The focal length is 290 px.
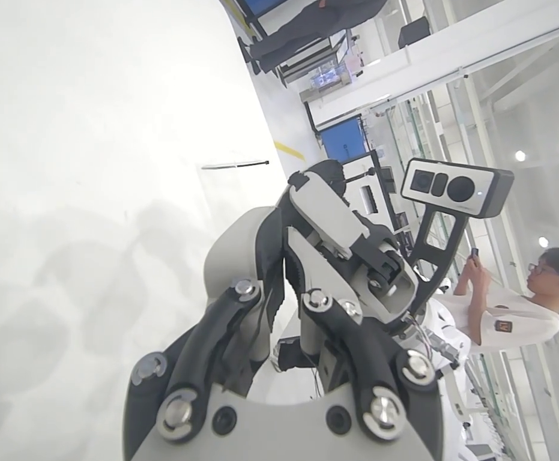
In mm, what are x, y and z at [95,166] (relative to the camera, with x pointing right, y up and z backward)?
(-121, 42, -180)

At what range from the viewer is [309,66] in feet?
9.346

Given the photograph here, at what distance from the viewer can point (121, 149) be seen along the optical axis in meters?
0.205

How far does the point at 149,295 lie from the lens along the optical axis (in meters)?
0.191

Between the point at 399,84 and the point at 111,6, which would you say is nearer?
the point at 111,6

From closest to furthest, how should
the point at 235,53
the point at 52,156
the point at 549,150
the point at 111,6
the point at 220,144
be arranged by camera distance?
the point at 52,156, the point at 111,6, the point at 220,144, the point at 235,53, the point at 549,150

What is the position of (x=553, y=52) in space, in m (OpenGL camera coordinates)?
(2.425, 1.581, -2.295)

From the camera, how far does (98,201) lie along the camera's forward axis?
175mm

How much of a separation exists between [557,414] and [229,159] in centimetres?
547.6

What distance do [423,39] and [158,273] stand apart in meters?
2.955

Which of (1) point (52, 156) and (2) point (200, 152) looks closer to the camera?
(1) point (52, 156)

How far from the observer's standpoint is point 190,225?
0.257 metres

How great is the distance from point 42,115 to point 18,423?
0.514ft

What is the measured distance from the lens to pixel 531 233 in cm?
325.3

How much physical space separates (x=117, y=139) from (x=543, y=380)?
5355 mm

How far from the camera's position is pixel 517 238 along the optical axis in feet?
11.503

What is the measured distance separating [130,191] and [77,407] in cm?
13.5

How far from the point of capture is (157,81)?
273mm

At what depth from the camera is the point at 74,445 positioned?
0.409 feet

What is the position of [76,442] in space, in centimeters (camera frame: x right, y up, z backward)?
(-9.5, -9.9, -12.6)

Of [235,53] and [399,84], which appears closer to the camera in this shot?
[235,53]

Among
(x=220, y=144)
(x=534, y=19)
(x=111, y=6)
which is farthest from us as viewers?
(x=534, y=19)

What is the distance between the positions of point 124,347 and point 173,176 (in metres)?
0.150
